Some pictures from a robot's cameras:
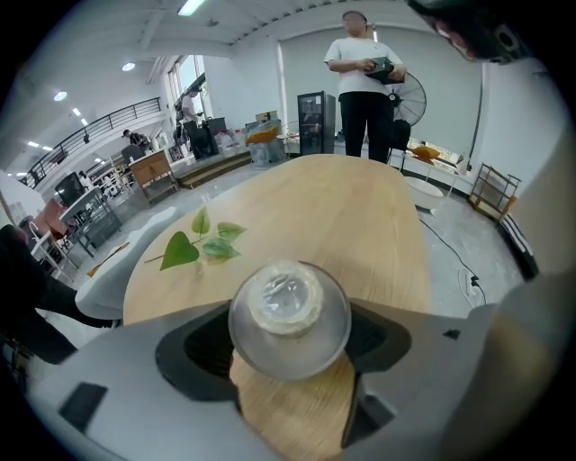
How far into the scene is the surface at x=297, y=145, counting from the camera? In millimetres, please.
2615 millimetres
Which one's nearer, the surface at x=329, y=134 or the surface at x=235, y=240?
the surface at x=235, y=240
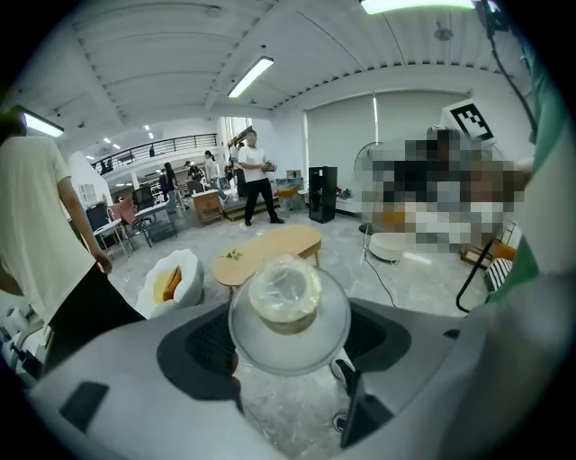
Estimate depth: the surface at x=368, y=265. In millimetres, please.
1492 millimetres
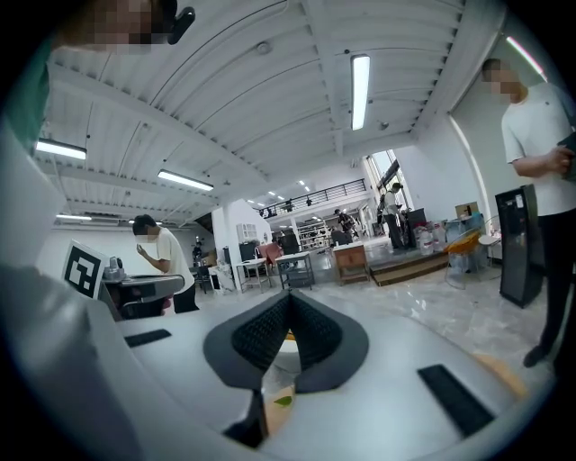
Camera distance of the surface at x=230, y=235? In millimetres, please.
3949 millimetres
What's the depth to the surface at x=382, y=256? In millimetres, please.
2980 millimetres
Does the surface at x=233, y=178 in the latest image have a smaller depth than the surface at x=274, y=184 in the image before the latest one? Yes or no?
yes
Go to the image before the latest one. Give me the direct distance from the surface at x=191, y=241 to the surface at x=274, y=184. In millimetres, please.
2924 millimetres
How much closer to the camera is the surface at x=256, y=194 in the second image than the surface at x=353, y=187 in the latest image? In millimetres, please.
3513 millimetres
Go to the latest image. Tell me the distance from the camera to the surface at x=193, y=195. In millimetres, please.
3364 millimetres
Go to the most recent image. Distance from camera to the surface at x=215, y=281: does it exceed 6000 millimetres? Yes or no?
no
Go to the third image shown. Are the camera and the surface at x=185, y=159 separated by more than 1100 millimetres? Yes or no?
yes
